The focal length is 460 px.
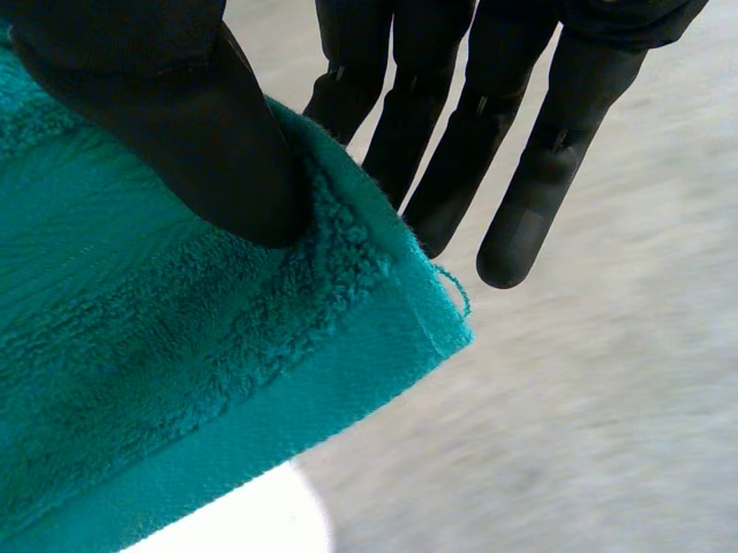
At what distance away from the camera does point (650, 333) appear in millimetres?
531

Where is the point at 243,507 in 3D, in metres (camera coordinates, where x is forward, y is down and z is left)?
(0.494, 0.257, 0.132)

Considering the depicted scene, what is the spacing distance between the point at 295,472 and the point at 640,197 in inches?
21.49

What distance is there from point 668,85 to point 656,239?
0.171 metres

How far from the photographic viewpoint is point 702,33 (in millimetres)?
492

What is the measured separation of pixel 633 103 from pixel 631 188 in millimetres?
96

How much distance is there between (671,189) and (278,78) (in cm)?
47.9

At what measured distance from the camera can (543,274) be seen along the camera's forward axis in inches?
21.32

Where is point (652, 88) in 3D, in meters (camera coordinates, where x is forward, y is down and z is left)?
(0.506, -0.208, -0.323)

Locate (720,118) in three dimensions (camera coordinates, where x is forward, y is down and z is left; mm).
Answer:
(501, -172, -395)

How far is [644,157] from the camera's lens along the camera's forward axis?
515 millimetres

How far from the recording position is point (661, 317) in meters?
0.528

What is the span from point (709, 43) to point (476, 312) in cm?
38.9

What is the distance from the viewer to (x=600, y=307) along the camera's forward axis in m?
0.536

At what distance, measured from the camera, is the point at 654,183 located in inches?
20.35

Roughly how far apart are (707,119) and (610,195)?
5.08 inches

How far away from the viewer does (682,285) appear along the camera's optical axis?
1.710ft

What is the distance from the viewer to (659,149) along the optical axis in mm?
512
